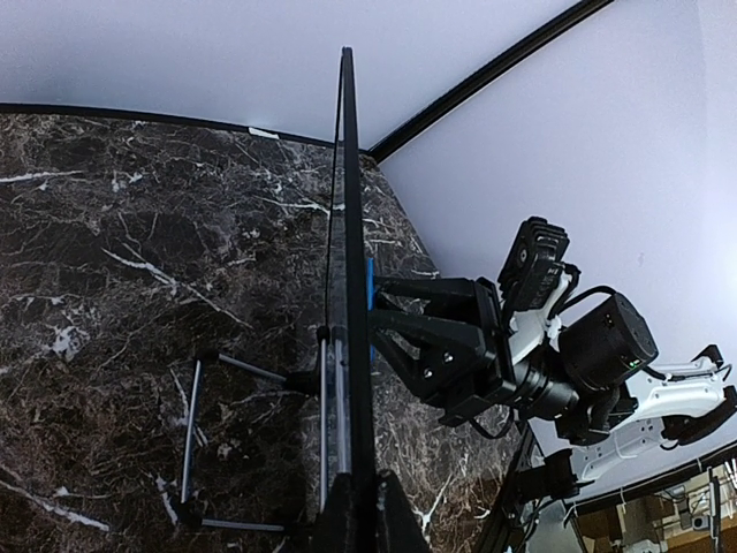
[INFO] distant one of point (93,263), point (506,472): Point (506,472).
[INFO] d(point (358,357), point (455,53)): 73.6 cm.
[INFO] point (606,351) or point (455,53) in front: Point (606,351).
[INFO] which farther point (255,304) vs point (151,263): Point (255,304).
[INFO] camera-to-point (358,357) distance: 10.3 cm.
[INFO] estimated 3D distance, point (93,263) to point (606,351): 41.3 cm.
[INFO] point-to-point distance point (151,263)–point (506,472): 67.8 cm.
